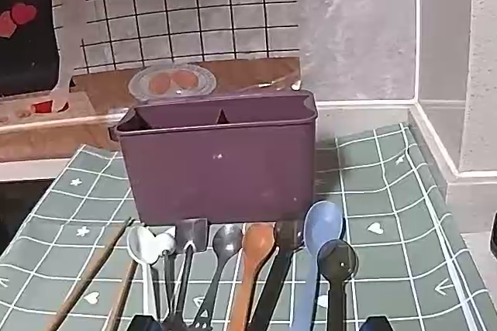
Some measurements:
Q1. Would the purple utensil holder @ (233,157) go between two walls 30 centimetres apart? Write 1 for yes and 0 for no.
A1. 1

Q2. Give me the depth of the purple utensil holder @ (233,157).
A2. 43.8 centimetres

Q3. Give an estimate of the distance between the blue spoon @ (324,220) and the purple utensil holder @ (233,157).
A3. 10.2 centimetres

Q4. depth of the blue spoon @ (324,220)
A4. 43.8 centimetres

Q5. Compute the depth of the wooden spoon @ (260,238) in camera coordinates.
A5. 43.7 centimetres

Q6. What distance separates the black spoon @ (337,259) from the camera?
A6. 40.3 centimetres

